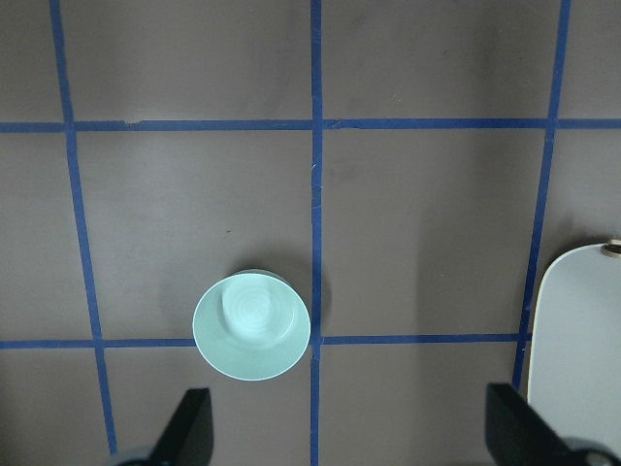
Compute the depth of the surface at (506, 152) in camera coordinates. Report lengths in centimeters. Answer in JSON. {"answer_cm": 46.0}
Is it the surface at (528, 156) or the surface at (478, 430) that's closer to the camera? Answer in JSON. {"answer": "surface at (528, 156)"}
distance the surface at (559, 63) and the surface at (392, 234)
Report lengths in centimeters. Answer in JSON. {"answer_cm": 23.2}
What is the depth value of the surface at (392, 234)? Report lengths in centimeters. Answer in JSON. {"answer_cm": 48.1}
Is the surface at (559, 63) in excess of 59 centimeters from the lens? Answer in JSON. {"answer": false}
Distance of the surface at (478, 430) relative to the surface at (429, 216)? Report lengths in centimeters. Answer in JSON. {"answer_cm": 28.0}
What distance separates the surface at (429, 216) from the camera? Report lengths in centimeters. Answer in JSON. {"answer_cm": 47.6}
